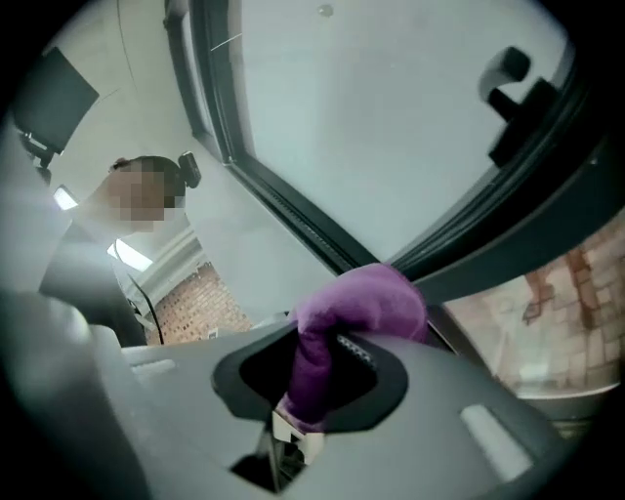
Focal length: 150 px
the depth at the cloth located at x=363, y=301 (cm)?

9.4 cm

the depth at the spot at x=409, y=187 (cm)?

22.5 cm

the depth at the spot at x=312, y=174 (cm)?

38.1 cm

the depth at the spot at x=377, y=172 (cm)?

25.2 cm

